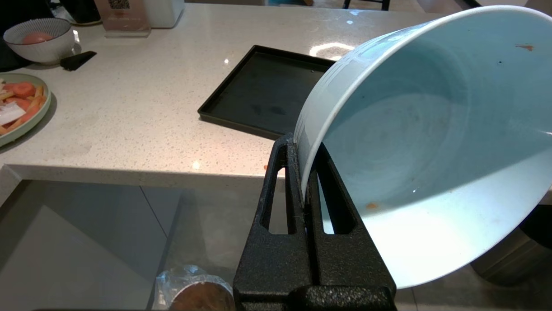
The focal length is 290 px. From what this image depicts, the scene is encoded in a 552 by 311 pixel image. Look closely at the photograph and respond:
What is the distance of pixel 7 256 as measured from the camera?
43.7 cm

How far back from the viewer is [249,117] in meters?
0.483

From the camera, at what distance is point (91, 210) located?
0.627m

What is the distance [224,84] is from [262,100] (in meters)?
0.075

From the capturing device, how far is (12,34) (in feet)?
1.787

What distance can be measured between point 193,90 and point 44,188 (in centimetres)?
31.6

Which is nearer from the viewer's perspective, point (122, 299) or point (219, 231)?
point (122, 299)

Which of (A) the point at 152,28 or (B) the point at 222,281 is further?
(B) the point at 222,281

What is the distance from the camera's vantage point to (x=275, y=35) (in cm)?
68.8

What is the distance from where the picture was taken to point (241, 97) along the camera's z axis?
0.516 meters

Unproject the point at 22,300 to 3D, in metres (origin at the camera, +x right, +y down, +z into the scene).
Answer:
(-0.421, 0.241, 0.467)

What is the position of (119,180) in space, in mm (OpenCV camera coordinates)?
(-233, 37, 426)

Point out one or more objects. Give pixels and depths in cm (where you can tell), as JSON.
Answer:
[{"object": "dish", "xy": [435, 141]}, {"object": "trash bin", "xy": [196, 294], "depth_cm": 81.6}]

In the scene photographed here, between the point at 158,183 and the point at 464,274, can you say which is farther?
the point at 464,274

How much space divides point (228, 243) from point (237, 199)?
0.210 metres

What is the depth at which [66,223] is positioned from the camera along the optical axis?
0.555m

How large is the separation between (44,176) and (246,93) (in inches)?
13.54

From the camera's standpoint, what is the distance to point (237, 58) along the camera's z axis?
612 mm
